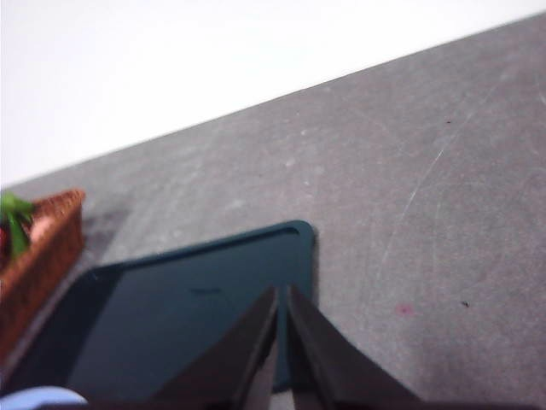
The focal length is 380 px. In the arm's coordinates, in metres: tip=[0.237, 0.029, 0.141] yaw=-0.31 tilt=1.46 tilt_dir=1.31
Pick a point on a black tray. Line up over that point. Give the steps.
Black tray: at (188, 316)
Going straight down, the gripper lands: below the image
Error right in the image ≈ -0.123 m
Error up in the image ≈ 0.138 m
Image right, in the arm's axes = (cos(yaw), sin(yaw)) = (cos(-0.31), sin(-0.31)) = (0.952, -0.305)
Image up, in the arm's axes = (-sin(yaw), cos(yaw)) = (0.305, 0.952)
Move = error right × image right + error up × image up = -0.123 × (0.952, -0.305) + 0.138 × (0.305, 0.952) = (-0.075, 0.169) m
Target = tip + move = (0.237, 0.029) + (-0.075, 0.169) = (0.162, 0.198) m
Length of the move = √((-0.075)² + 0.169²) = 0.185 m
Lined up to begin with (within 0.02 m)? 0.185 ≥ 0.02, so no
